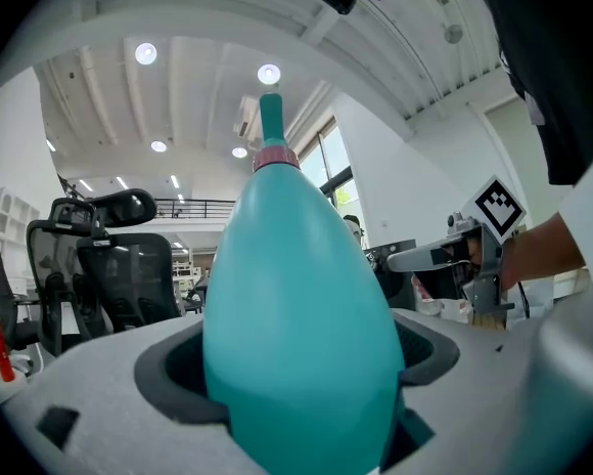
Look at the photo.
What depth would a depth sensor at the camera report for the spot at x=225, y=179, in centimetres? Number only.
570
Checking: how far is the spot at x=396, y=232 from my camera right now, in centimetres? Number only.
219
Let me know whether the spot at x=210, y=183 is farther from the camera than 1000 cm.
no
Looking at this photo, what's the depth of the spot at x=393, y=135, in centimetres? Number only.
200
Find the distance between the spot at x=437, y=199 and the camera. In centimetres, please. Number only.
161
Can you tell how far the spot at x=201, y=147 is from the camera, in centimetres? Number only.
505
What depth would a depth sensor at the camera report for the spot at x=189, y=193, in centimetres? Number only.
538
